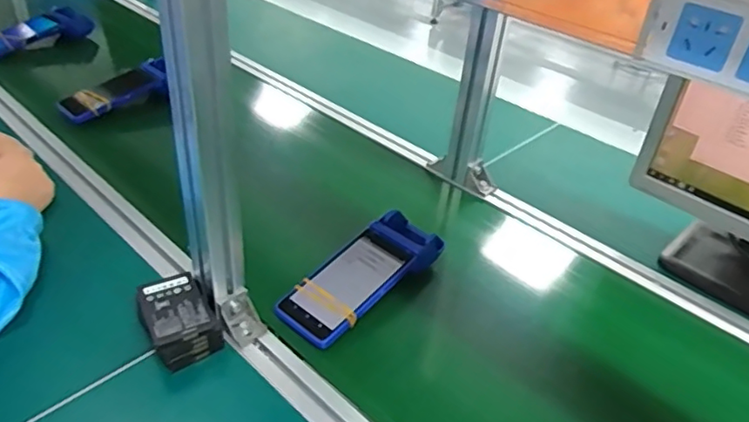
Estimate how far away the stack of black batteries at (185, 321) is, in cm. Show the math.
Endpoints: (159, 280), (200, 360)
True span ≈ 9.5 cm
Span in the image = √((200 − 159)² + (360 − 280)²) = 90 px
Focal length ≈ 580 px
Depth = focal length × true span / span in the image = 580 × 9.5 / 90 = 61.2 cm
